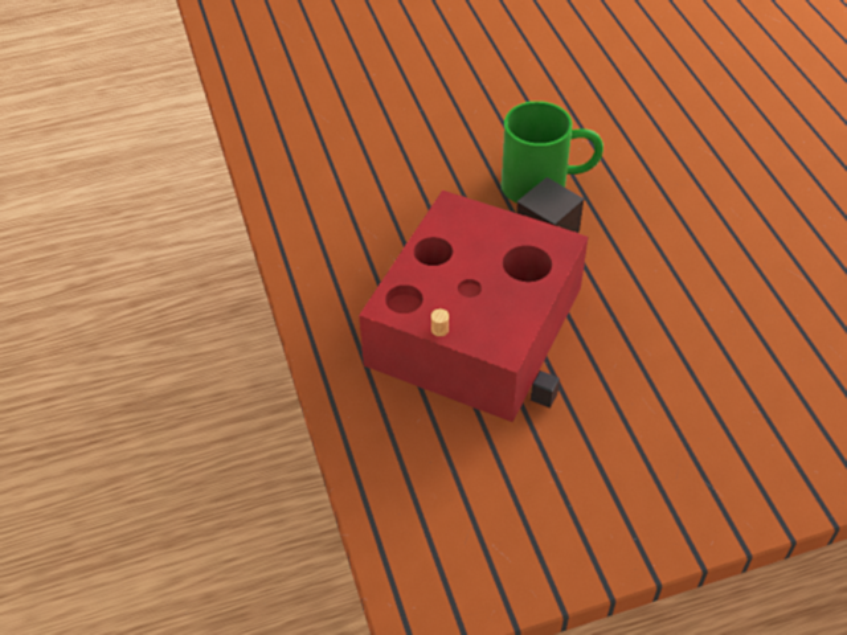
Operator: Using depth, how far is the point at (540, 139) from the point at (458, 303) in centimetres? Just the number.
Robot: 28.7
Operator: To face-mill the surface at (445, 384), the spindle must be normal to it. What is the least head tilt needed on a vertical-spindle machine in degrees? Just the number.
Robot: 90
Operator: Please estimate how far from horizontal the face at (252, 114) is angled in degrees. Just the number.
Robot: 0
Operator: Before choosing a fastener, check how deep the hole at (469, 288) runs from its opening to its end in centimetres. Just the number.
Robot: 0.6
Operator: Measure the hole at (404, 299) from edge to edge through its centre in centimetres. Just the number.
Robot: 3.5
